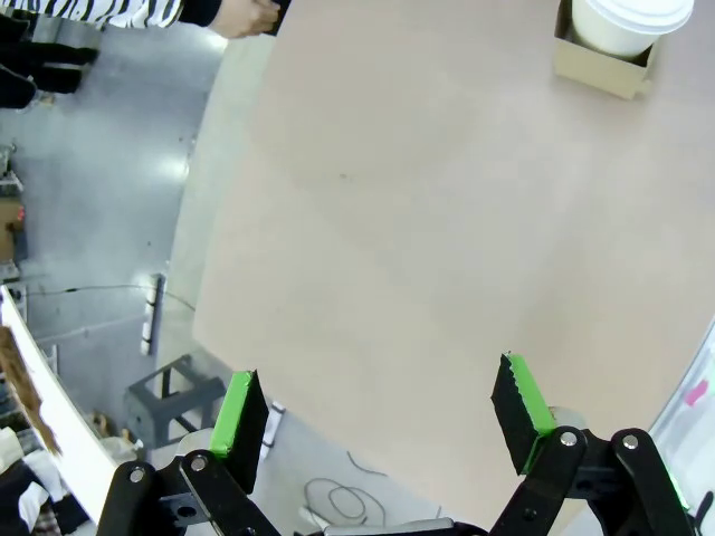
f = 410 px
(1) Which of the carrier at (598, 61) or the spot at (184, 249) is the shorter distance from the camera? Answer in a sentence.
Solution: Looking at the carrier at (598, 61) and the spot at (184, 249), the camera sits closer to the carrier at (598, 61).
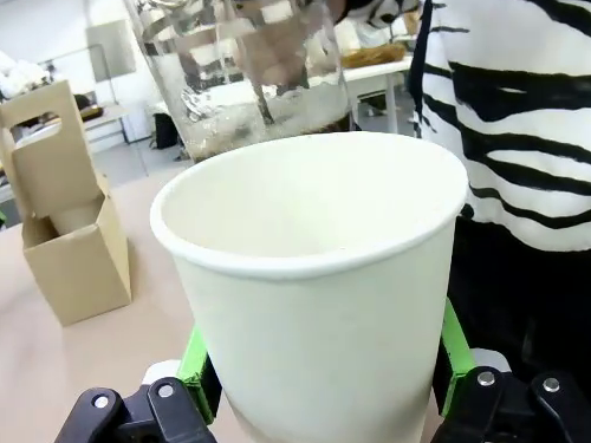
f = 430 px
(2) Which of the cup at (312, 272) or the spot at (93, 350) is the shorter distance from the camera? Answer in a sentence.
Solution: Looking at the cup at (312, 272) and the spot at (93, 350), the camera sits closer to the cup at (312, 272).
